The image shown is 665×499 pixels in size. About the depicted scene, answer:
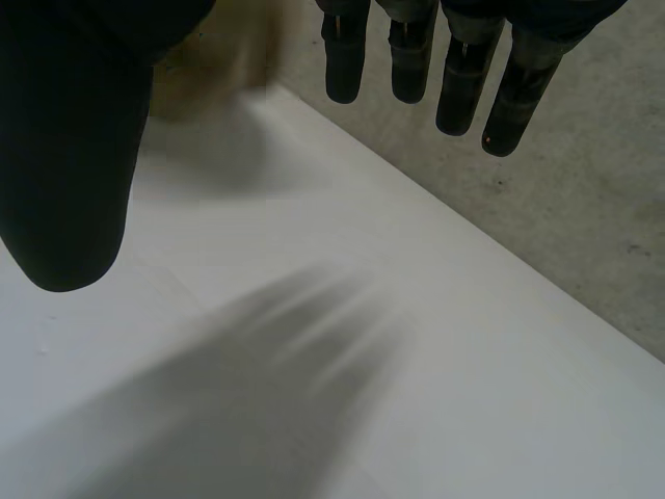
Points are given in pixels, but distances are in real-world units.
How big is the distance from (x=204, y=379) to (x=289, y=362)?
0.079 metres

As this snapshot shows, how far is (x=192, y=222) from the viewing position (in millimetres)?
453

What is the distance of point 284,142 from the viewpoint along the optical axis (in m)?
0.634

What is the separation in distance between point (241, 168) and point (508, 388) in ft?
1.389

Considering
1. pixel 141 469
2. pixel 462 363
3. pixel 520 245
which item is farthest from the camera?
pixel 520 245

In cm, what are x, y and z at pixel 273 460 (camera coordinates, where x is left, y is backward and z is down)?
(4.3, -31.9, 16.8)

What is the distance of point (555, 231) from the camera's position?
0.616m

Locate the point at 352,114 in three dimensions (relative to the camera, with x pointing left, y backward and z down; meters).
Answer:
(-0.043, -0.742, -0.238)

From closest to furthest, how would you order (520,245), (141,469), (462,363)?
(141,469)
(462,363)
(520,245)

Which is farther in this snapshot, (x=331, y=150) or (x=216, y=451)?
(x=331, y=150)

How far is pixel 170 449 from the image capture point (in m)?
0.296

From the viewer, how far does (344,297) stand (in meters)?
0.462

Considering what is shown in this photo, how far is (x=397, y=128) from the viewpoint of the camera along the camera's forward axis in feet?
2.317

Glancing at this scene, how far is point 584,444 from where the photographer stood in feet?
1.434

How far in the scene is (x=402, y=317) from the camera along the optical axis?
0.474 metres

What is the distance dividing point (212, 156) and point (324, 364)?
1.035ft

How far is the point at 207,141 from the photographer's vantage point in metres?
0.561

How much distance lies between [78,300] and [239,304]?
13.8 cm

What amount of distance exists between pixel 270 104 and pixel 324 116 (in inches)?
4.37

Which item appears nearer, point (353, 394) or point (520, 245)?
point (353, 394)

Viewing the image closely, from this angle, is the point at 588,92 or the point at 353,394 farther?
the point at 588,92

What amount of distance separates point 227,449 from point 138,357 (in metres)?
0.103

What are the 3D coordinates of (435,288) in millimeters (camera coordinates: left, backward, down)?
(-138, -530, 55)
